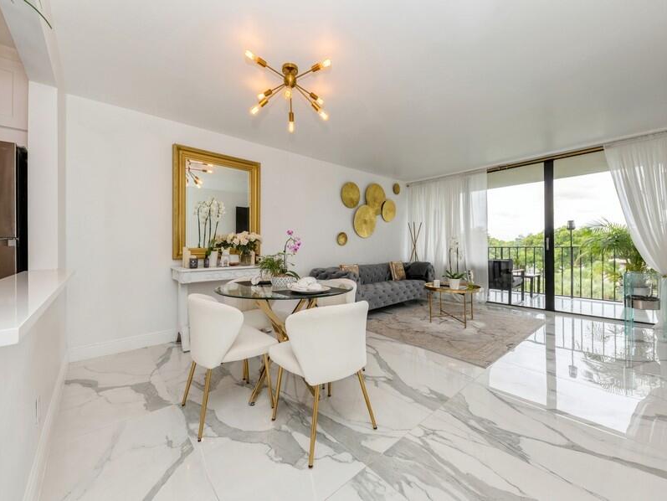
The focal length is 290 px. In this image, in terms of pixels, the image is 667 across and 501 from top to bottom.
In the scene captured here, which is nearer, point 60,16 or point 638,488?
point 638,488

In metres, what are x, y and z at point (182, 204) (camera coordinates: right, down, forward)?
(-1.71, -0.52, 3.31)

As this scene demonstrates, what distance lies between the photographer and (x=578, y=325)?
387cm

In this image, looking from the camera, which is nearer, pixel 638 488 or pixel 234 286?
pixel 638 488

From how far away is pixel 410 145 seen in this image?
13.5 feet

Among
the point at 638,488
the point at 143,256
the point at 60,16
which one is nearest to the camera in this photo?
the point at 638,488

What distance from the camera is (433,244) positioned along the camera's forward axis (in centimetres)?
595

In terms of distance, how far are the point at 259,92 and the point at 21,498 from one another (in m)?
2.88

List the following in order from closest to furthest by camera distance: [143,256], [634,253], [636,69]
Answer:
[636,69] → [143,256] → [634,253]

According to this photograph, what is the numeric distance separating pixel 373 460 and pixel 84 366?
269 centimetres

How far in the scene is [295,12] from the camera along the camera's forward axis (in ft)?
5.84

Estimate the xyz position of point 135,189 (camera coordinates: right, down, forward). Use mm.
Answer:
(-2066, -634, 3063)

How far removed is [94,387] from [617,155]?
6213 millimetres

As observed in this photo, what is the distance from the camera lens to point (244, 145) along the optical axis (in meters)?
3.87

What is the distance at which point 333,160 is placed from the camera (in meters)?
4.82

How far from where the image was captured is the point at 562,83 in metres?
2.54

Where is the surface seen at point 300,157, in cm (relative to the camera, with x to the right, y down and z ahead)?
(-50, -143, 452)

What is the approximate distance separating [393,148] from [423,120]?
98 cm

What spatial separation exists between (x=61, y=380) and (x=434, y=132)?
439cm

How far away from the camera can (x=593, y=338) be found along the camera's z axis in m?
3.35

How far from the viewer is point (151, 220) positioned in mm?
3165

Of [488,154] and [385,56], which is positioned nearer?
[385,56]

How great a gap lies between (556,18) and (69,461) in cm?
377
